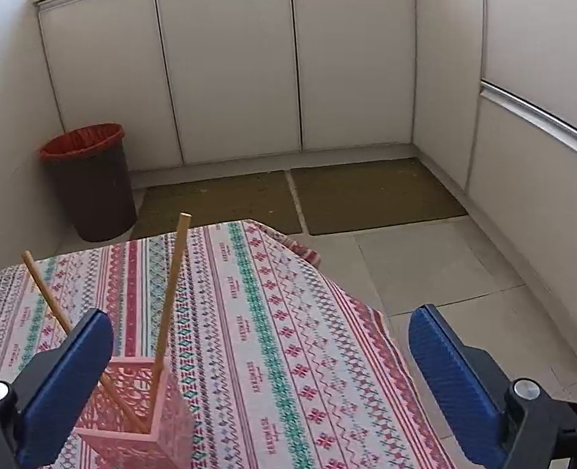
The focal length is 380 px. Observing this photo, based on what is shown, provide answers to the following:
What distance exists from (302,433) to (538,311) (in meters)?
0.682

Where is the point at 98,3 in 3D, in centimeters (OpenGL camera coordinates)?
(-55.6, 67.8, -85.9)

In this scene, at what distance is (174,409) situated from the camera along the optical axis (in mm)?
270

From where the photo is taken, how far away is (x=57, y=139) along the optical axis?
960mm

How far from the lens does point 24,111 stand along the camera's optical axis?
32.40 inches

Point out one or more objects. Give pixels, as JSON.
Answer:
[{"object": "basket", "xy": [140, 417]}]

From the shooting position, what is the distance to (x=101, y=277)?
0.498 meters

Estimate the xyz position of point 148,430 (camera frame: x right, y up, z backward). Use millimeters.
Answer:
(-116, -171, -278)

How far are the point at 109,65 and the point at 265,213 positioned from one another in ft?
2.193

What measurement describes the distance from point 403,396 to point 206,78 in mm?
1021

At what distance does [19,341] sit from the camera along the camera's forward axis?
39.8cm

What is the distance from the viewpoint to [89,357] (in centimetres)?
9.0

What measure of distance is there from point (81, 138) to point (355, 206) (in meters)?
0.875

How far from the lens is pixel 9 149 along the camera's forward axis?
75.5 cm

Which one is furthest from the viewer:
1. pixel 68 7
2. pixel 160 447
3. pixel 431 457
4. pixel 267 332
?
pixel 68 7

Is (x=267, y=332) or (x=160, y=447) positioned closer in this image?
(x=160, y=447)

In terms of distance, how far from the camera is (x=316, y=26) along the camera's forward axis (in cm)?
100.3

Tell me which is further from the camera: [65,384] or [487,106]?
[487,106]
